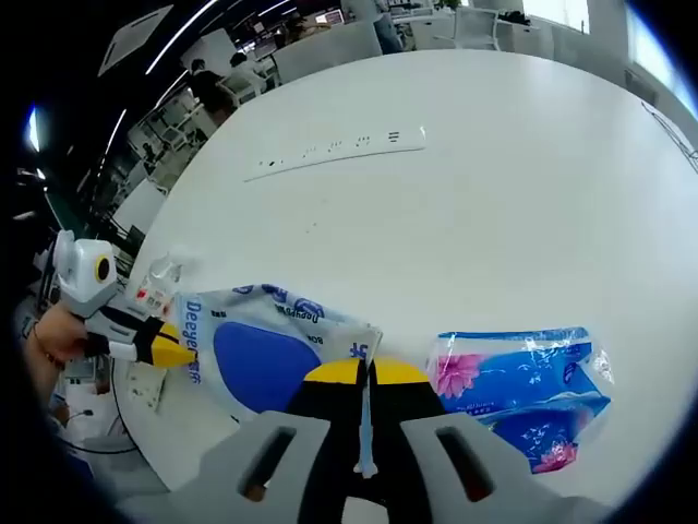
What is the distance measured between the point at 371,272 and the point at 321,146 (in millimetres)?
225

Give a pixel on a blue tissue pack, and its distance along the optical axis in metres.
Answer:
(524, 382), 0.098 metres

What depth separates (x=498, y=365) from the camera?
0.12m

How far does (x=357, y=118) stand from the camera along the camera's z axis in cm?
33.2

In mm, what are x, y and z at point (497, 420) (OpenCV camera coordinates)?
(84, 103, 95)

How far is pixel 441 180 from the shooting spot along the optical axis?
21.6cm

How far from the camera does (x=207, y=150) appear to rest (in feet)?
1.88

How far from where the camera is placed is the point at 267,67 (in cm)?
215.6

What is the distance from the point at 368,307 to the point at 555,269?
0.16 metres

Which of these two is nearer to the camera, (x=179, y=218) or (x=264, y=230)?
(x=264, y=230)

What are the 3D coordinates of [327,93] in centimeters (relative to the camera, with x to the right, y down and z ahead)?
(-8.1, -38.6, 45.0)

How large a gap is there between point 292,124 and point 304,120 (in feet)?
0.09

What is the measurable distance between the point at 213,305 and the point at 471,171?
287 millimetres

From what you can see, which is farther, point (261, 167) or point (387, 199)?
point (261, 167)

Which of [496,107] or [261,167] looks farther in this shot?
[261,167]

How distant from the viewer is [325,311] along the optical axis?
0.14 metres

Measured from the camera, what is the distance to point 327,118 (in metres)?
0.36

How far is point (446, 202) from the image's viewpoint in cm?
20.2

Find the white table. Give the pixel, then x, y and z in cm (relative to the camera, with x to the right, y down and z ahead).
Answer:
[491,209], at (11.9, -4.2, 18.4)
